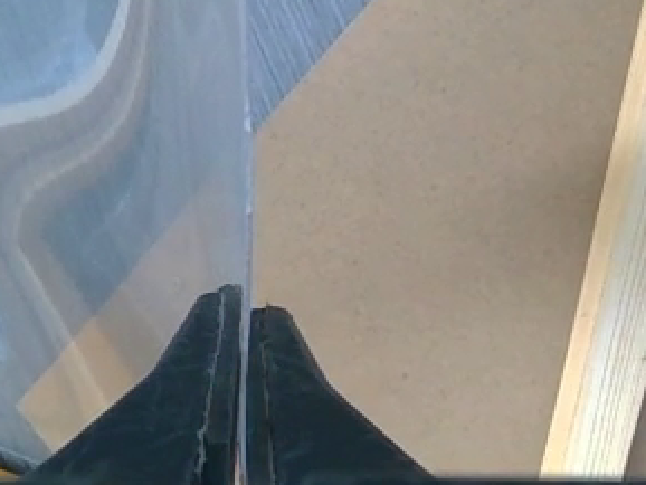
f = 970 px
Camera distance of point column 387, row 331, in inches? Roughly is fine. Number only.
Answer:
11
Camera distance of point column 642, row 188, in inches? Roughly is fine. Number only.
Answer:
9
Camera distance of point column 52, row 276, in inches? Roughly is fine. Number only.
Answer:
13
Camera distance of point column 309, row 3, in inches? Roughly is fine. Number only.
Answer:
11
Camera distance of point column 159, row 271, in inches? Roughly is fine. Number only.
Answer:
12
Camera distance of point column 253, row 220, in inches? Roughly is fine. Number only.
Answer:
11
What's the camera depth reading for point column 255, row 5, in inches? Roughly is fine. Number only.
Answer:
11
